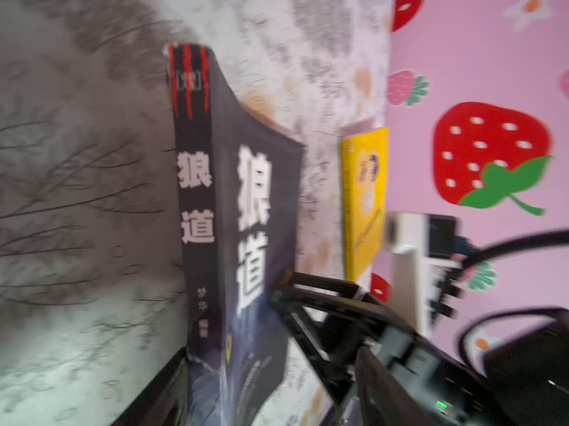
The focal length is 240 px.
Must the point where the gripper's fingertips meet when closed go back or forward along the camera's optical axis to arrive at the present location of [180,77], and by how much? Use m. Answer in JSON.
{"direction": "back", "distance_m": 0.025}

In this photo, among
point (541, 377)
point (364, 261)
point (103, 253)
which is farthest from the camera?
point (364, 261)

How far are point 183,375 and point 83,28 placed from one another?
12.8 centimetres

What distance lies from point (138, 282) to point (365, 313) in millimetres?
134

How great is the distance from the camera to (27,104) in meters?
0.082

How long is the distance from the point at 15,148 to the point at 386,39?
18.59 inches

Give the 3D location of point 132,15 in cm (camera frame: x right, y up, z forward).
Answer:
(-6.7, 8.2, 10.6)

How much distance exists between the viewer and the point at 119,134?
0.345 feet

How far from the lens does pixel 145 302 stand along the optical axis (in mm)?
120

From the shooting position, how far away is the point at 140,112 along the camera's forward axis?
0.111 metres

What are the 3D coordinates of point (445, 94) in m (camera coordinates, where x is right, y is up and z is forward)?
(0.298, 0.207, 0.463)

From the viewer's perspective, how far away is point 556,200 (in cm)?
39.5

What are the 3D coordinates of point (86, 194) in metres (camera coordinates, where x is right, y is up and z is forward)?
(-0.083, 0.007, 0.097)

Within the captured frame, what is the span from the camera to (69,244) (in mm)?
93

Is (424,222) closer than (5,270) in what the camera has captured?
No

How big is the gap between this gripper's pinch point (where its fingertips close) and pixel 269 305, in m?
0.079

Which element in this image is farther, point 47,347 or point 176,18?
point 176,18

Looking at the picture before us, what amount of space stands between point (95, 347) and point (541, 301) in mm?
606

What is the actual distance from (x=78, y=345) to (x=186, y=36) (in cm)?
14.8

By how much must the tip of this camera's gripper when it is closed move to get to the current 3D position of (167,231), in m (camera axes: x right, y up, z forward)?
(-0.060, 0.044, 0.033)

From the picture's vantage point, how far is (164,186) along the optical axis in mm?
123

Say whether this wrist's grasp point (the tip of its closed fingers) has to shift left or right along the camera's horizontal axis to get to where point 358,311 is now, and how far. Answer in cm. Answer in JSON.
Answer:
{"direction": "right", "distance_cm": 5.1}

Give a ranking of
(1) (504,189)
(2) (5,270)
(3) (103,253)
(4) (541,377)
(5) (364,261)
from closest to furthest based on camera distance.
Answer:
(2) (5,270) → (3) (103,253) → (4) (541,377) → (5) (364,261) → (1) (504,189)

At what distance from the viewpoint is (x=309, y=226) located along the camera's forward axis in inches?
10.00

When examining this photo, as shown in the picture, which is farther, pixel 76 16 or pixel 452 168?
pixel 452 168

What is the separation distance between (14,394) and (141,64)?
0.443 ft

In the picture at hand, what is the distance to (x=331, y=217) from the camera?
297mm
